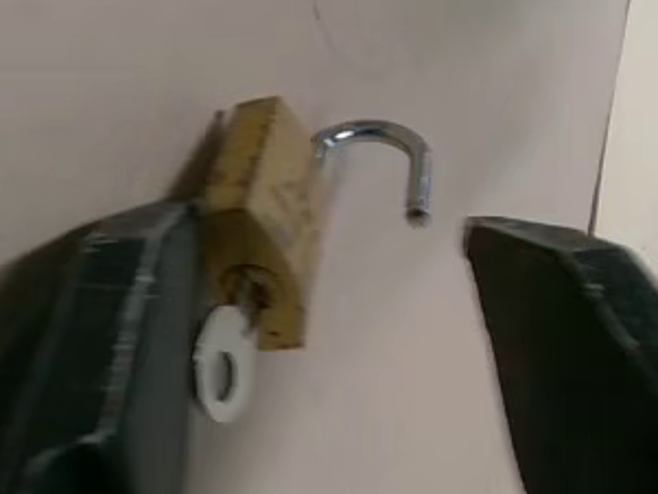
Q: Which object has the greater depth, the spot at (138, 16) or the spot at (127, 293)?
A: the spot at (138, 16)
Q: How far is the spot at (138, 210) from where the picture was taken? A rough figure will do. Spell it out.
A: ten centimetres
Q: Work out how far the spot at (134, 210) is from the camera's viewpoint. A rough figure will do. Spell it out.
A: ten centimetres
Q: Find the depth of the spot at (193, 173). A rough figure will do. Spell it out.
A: eleven centimetres
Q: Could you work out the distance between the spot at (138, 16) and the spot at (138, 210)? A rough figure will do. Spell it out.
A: two centimetres
